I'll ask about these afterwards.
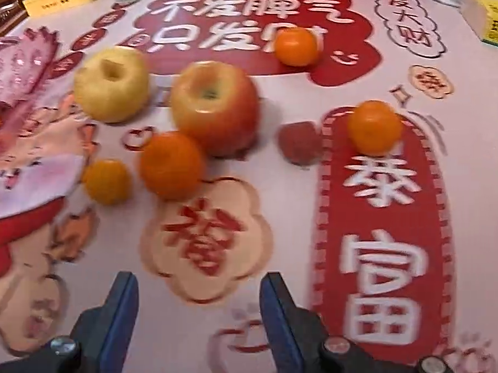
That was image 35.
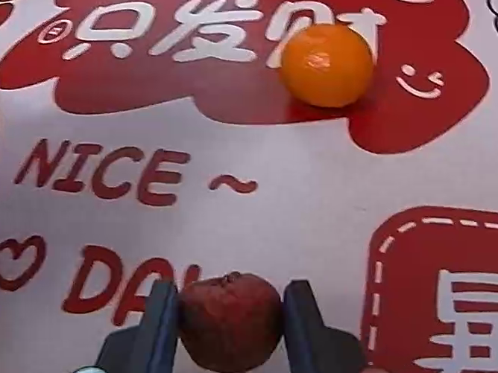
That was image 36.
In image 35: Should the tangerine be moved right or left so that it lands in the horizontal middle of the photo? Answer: right
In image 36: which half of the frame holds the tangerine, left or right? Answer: right
